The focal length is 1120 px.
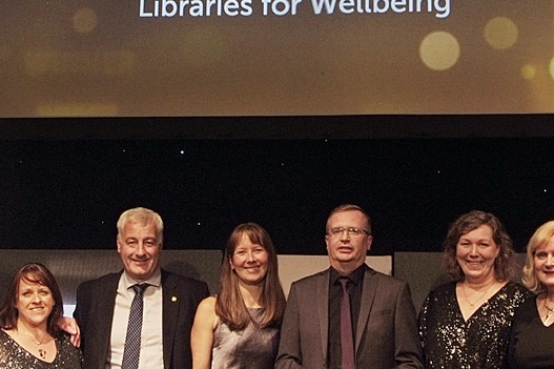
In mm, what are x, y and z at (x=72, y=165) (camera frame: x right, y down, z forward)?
(-866, -80, 4702)

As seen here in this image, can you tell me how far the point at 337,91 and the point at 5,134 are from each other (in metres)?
1.27

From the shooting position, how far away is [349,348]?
3.56 meters

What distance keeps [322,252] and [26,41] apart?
1.45m

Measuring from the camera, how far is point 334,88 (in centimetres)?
405

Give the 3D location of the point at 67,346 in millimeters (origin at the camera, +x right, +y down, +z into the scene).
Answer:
(-671, 518, 3605)

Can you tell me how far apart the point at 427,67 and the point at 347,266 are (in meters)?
0.85

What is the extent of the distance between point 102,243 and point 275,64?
115 centimetres

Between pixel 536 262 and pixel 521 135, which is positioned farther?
pixel 521 135

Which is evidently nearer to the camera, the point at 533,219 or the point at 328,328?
the point at 328,328

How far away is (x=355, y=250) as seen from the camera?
3.62m

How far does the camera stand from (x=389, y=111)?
403 cm

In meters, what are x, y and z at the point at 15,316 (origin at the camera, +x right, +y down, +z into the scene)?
(-0.83, 0.42, 3.56)

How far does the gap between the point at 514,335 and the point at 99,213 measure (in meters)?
1.97

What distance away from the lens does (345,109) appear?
4038 mm

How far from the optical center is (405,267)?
4454mm

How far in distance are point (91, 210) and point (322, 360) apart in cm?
153

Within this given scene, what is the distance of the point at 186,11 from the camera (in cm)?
414

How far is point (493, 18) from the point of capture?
4023 mm

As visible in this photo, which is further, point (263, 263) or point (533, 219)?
point (533, 219)

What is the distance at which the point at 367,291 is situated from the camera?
361 centimetres
